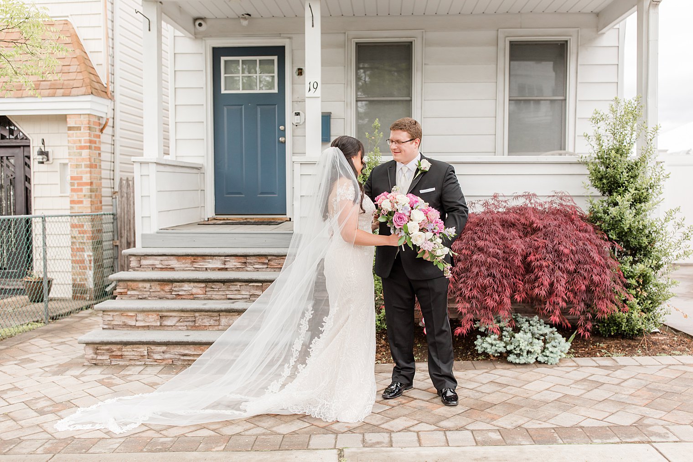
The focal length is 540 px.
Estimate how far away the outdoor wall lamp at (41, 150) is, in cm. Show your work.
Endpoints: (41, 138), (43, 163)
Physical size ≈ 37.6 cm
Size in the image = sqrt((43 - 41)^2 + (163 - 138)^2) = 25 px
Distance from the camera = focal length * physical size / size in the image = 540 * 37.6 / 25 = 812.2 cm
